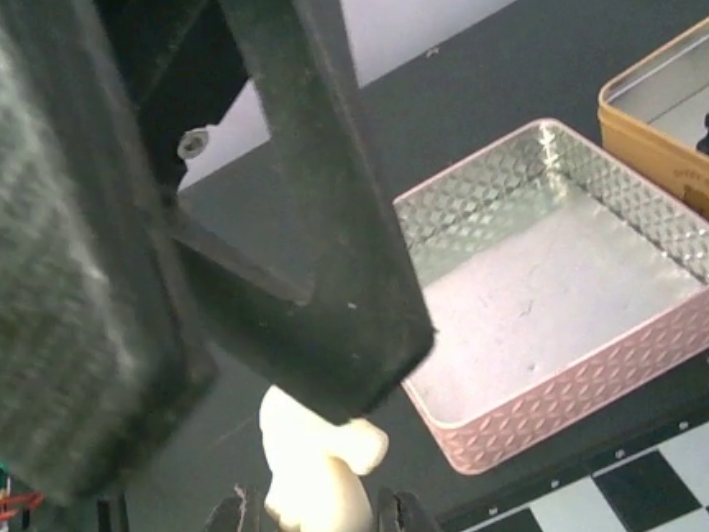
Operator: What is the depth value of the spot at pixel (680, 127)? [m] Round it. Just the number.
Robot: 0.45
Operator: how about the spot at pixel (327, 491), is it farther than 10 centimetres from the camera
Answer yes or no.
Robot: No.
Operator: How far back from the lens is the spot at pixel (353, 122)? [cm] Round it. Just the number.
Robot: 8
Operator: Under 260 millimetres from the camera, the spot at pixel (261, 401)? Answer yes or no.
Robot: No.
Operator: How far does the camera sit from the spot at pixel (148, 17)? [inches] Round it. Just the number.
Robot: 4
